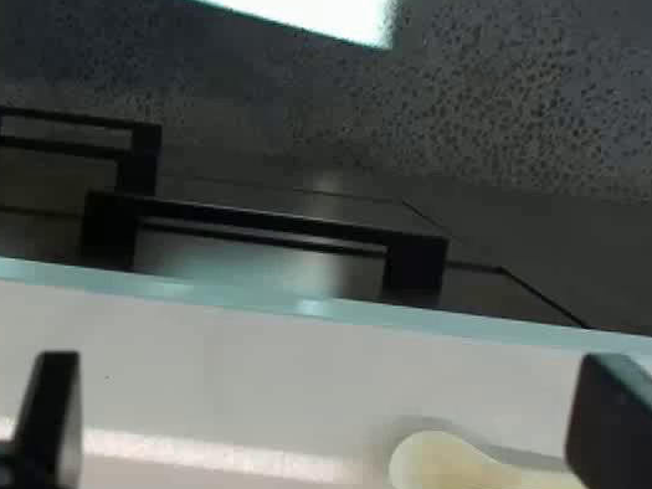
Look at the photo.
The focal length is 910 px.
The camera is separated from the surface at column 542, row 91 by 4 feet.
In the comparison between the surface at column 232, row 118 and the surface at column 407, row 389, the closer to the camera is the surface at column 407, row 389.
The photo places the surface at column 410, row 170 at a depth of 4 feet.
